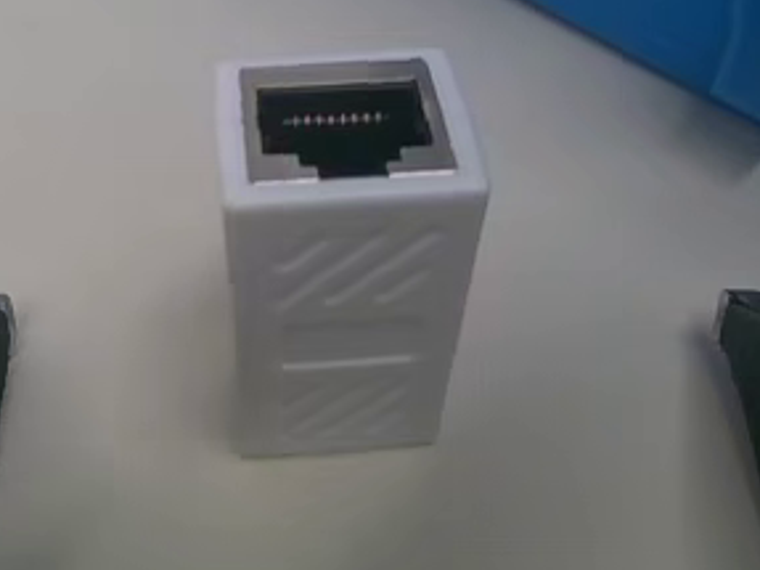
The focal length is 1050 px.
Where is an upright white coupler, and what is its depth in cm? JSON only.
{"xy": [348, 255], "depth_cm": 8.2}
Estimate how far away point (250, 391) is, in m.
0.090
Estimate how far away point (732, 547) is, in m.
0.094
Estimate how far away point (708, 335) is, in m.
0.111
